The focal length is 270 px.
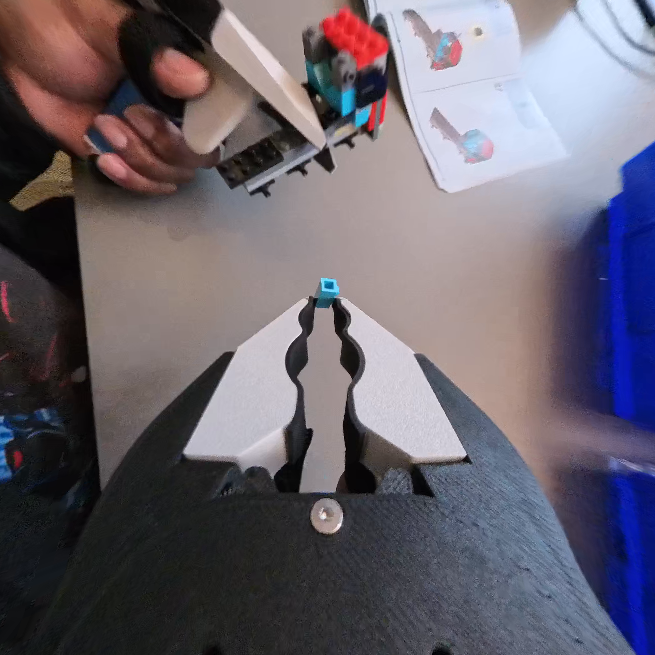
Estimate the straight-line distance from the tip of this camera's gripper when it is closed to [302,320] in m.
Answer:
0.040

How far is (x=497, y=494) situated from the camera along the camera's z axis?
58 millimetres

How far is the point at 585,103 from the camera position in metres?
0.268

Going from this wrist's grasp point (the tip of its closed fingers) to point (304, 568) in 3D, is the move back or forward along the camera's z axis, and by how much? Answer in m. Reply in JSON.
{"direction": "back", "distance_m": 0.109}

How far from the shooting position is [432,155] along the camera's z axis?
24.4cm

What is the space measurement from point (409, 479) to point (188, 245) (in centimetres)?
22.0

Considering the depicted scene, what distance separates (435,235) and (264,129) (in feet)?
0.489

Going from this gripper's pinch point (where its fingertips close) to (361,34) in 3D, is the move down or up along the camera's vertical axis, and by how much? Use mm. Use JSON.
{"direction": "up", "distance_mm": 111}

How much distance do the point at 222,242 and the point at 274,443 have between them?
0.189 meters

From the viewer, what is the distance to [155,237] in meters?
0.212

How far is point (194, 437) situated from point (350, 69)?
152mm

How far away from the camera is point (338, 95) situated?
0.127 meters

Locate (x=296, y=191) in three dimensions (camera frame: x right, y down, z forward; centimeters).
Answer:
(-2.6, -11.3, 22.8)

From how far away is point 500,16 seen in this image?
0.257 meters

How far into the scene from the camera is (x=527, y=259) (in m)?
0.230

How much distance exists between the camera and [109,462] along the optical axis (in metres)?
0.179

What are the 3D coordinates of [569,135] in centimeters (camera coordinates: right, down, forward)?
(22.7, -18.1, 25.9)

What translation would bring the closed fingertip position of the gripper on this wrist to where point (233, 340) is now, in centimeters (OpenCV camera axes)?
(-6.7, 2.4, 4.8)

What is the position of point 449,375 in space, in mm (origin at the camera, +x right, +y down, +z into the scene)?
(92, 36, 206)

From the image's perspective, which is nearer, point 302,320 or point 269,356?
point 269,356

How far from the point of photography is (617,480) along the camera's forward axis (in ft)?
0.635

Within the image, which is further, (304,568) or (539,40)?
(539,40)

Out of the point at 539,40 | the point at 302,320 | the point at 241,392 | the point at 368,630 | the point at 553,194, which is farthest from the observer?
the point at 539,40

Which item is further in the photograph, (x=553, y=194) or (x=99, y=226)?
(x=553, y=194)

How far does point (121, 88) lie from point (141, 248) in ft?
0.314

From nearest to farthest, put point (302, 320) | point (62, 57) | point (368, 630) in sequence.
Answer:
point (368, 630) → point (302, 320) → point (62, 57)

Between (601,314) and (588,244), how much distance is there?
0.063 m
